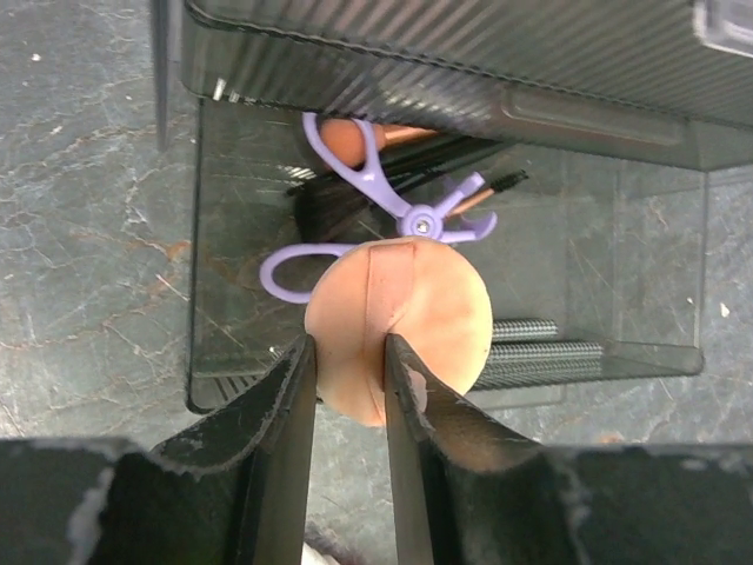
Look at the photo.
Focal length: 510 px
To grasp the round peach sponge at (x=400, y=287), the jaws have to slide right.
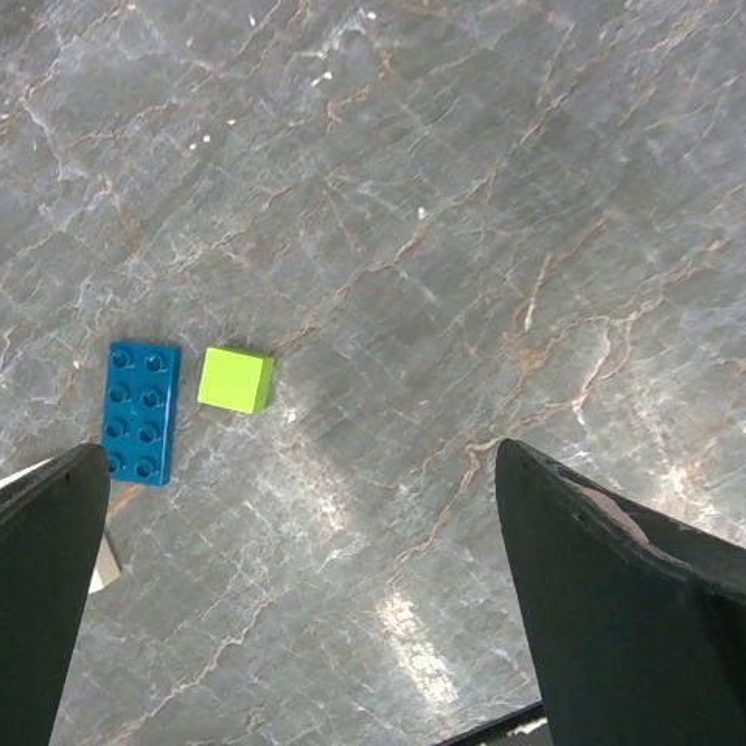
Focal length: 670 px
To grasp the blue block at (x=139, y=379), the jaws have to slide left.
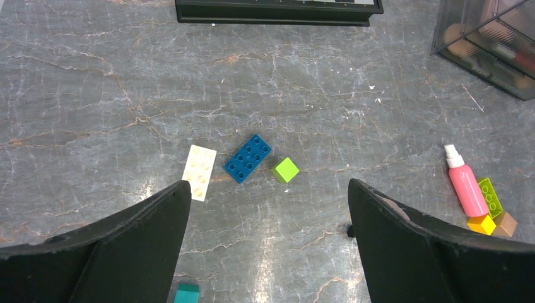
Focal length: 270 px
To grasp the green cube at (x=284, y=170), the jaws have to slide right.
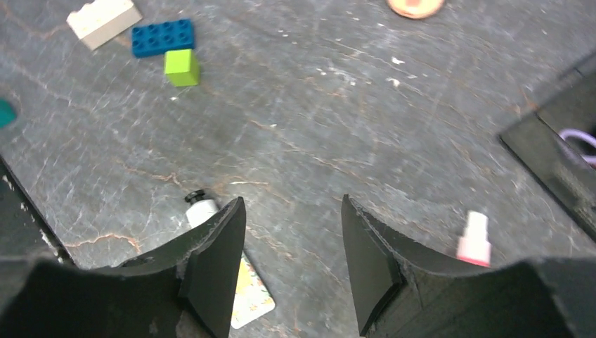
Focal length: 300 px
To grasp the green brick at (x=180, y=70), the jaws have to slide left.
